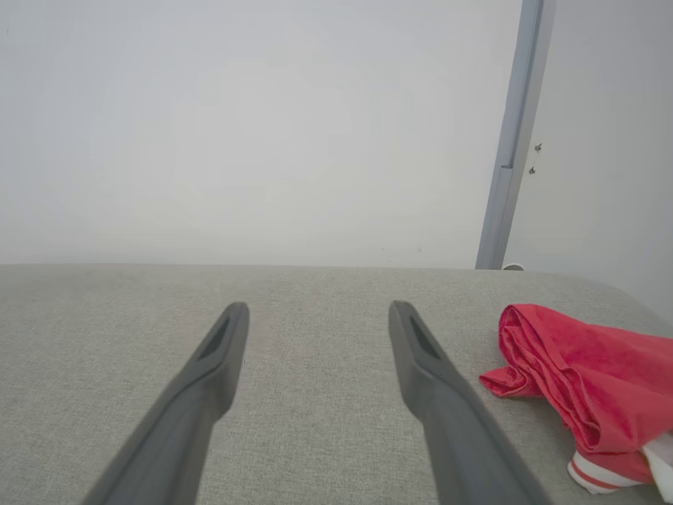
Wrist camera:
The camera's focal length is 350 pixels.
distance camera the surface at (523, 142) The surface at (523, 142) sits about 58.5 cm away.
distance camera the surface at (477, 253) The camera is 67.4 cm from the surface at (477, 253).
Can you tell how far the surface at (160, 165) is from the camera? It's 59.3 cm away.
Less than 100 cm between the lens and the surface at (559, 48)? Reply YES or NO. YES
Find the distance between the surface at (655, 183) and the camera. About 63.8 cm.
